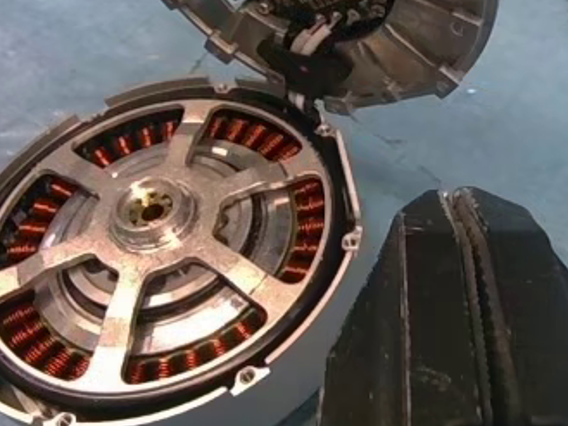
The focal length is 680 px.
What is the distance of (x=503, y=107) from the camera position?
0.674 feet

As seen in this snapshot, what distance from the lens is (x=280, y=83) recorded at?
17.2 centimetres

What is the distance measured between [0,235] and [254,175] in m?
0.059

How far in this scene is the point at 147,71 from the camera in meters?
0.255

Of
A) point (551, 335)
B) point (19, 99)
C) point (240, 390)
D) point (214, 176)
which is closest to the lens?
point (551, 335)

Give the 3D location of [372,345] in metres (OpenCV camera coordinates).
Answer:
(0.009, 0.014, 0.071)

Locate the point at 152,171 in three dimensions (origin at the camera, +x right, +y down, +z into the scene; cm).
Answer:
(-3.1, -1.0, 16.9)

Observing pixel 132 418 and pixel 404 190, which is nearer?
pixel 132 418

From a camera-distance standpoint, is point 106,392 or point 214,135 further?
point 214,135

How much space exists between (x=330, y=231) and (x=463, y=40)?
0.050 meters

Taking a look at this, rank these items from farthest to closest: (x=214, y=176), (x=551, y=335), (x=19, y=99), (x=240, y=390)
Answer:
(x=19, y=99) → (x=214, y=176) → (x=240, y=390) → (x=551, y=335)

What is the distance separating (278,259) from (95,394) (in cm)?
4.4

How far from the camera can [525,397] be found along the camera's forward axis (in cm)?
6.1

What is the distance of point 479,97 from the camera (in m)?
0.210

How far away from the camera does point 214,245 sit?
15.3 centimetres

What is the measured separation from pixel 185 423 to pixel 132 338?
2.1cm

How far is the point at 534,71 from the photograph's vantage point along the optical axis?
21.3cm

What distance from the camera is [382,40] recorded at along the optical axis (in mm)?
152

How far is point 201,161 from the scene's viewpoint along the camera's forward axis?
0.173 metres

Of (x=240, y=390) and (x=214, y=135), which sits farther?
(x=214, y=135)

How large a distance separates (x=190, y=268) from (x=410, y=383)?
9.5 cm

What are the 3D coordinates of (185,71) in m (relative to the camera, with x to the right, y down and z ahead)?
(-0.035, -0.051, 0.249)

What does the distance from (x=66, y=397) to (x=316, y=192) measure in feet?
0.217
